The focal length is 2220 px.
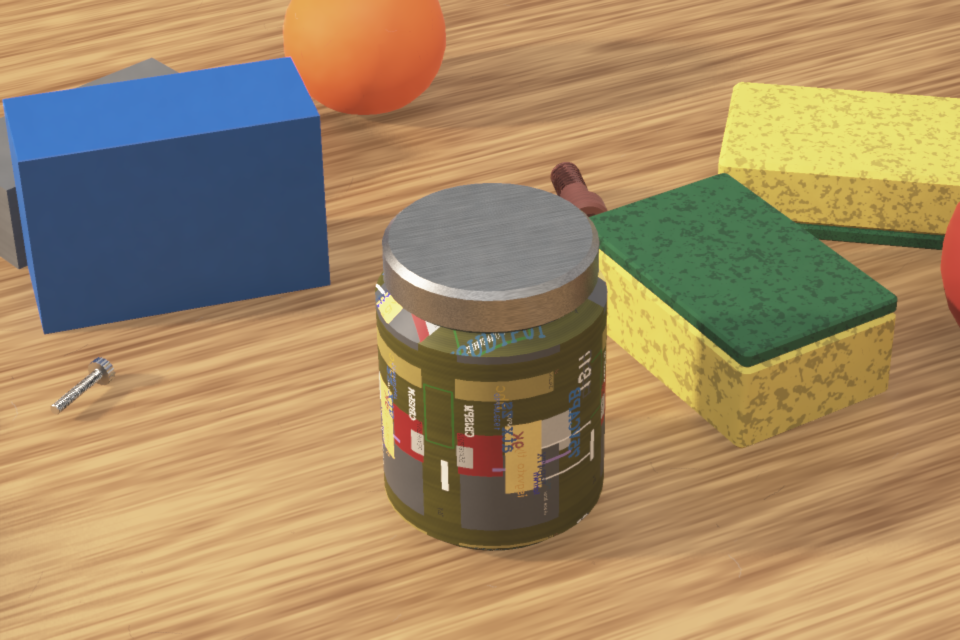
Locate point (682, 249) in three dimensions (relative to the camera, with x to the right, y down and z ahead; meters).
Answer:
(0.071, -0.025, 0.775)

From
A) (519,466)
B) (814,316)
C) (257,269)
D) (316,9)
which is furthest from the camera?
(316,9)

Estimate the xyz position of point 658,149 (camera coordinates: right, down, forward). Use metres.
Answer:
(0.073, -0.070, 0.913)

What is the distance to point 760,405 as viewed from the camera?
0.74m

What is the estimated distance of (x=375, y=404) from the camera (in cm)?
77.0

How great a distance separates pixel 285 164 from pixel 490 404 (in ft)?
0.57

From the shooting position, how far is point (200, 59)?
985mm

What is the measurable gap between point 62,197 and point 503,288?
204 millimetres

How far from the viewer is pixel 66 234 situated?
788mm

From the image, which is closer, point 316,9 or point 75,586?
point 75,586

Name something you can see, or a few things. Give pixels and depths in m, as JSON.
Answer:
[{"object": "sponge", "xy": [742, 309], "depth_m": 0.743}, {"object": "bolt", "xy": [96, 375], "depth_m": 0.776}]

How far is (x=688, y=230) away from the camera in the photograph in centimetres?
78.5

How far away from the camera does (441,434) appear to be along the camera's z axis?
0.68 meters

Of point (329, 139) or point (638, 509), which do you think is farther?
point (329, 139)

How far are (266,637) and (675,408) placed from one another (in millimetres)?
174

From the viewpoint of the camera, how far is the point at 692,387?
0.76 metres

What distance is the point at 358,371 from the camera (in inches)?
30.95

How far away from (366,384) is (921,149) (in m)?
0.24
